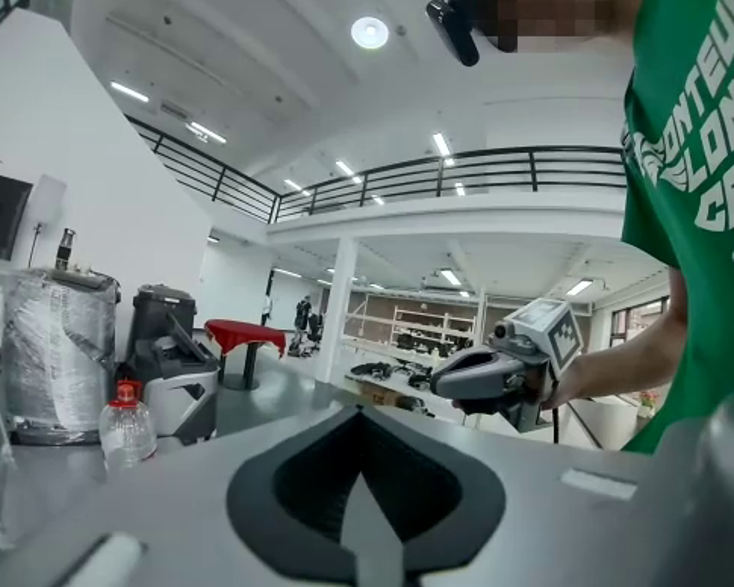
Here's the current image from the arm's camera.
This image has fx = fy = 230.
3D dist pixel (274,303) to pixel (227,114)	580cm.
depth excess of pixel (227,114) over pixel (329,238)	92cm.
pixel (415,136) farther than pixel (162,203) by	285cm.
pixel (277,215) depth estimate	497cm.
